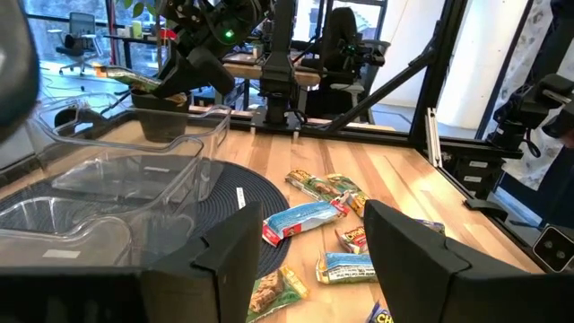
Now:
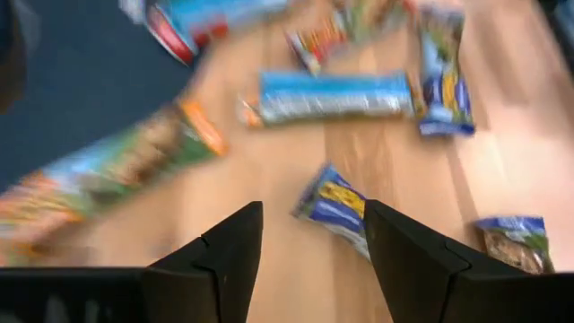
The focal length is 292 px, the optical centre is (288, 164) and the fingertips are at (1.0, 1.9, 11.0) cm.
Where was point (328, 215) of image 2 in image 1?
out of view
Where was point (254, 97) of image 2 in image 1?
[322, 265]
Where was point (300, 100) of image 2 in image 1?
[352, 266]
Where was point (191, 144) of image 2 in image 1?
[288, 289]
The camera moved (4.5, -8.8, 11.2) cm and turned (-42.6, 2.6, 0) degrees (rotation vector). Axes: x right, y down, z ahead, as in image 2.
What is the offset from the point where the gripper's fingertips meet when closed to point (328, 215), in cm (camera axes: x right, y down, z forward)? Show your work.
Same point in image 1: out of view, so can't triangulate
Depth ~ 16.2 cm
Right of the camera = (x - centre x) * depth / focal length = (328 - 288) * 16.2 / 292 = 2.2 cm
Down from the camera = (y - centre y) * depth / focal length = (215 - 164) * 16.2 / 292 = 2.8 cm
From the fingertips = (right, down, depth) - fingertips = (2.2, 2.8, 16.2) - (1.0, 1.9, 11.0) = (1.2, 0.9, 5.2) cm
Between the fingers? no
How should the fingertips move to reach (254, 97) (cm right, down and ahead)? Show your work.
Same point in image 1: (322, 265)
Lens distortion: small
Corrected for the turn = (322, 265) rotated by (42.6, -2.6, 0) degrees = (309, 37)
Shift in y = 37 - 97 = -60 px
Pixels from centre = 37 - 164 = -127 px
Depth = (focal length * move down - pixels from centre * move ahead) / shift = (292 * (-8.8) - (-127) * 11.2) / (-60) = (-2569.6 - (-1422.4)) / (-60) = -1147.2 / (-60) = 19.1 cm
Right of the camera = (x - centre x) * depth / focal length = (254 - 288) * 19.1 / 292 = -2.2 cm
Down from the camera = (y - centre y) * depth / focal length = (97 - 164) * 19.1 / 292 = -4.4 cm
From the fingertips = (right, down, depth) - fingertips = (-2.2, -4.4, 19.1) - (1.0, 1.9, 11.0) = (-3.2, -6.3, 8.1) cm
Between the fingers? no
